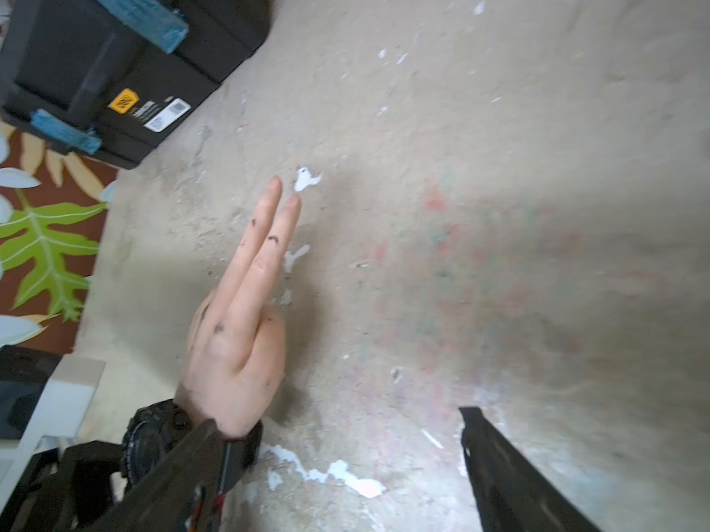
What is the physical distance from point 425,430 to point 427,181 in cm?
14.0

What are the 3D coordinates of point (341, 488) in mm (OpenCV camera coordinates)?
(-9, 133, 192)

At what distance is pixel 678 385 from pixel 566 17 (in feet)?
0.578

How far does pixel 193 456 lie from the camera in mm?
77

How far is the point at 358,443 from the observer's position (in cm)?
19.1

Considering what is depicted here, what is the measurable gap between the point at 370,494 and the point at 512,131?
0.215 metres

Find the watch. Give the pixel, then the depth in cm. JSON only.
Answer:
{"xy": [147, 437], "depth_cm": 17.1}

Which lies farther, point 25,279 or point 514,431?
point 25,279

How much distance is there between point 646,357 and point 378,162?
174mm

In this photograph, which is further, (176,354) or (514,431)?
(176,354)

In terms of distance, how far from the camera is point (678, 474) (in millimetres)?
117

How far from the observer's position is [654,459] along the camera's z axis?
121mm

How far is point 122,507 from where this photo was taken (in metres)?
0.059

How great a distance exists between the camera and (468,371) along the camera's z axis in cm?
16.3

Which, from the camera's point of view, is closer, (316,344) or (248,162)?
(316,344)

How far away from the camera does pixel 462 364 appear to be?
0.166 metres

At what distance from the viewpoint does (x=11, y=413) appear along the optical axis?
0.130 m

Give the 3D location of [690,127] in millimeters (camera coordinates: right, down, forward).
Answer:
(141, -55, 133)
